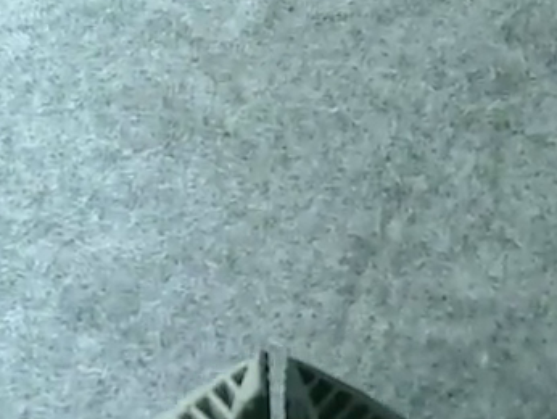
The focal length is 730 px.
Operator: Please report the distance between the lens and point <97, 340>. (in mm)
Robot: Around 188 millimetres.
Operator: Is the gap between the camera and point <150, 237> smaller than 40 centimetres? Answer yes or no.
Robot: yes
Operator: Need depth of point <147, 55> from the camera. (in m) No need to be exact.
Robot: It's about 0.22 metres away.
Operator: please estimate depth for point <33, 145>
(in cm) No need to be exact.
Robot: Close to 21 centimetres.
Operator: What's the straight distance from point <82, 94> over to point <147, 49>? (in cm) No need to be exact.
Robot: My estimate is 2 centimetres.
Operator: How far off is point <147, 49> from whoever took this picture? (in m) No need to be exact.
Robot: Point <147, 49> sits about 0.22 metres away.
